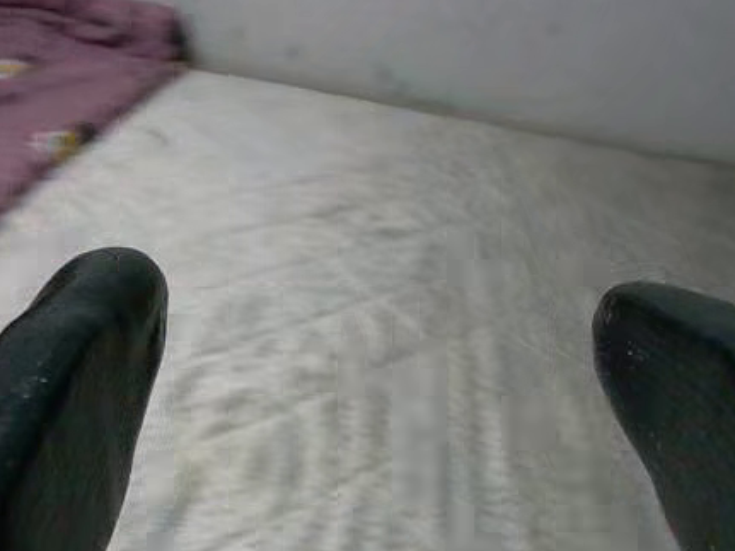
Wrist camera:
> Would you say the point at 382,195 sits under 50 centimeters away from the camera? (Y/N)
N
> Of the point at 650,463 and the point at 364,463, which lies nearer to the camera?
the point at 650,463
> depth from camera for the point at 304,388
62.8 centimeters
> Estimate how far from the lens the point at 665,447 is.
8.7 centimeters
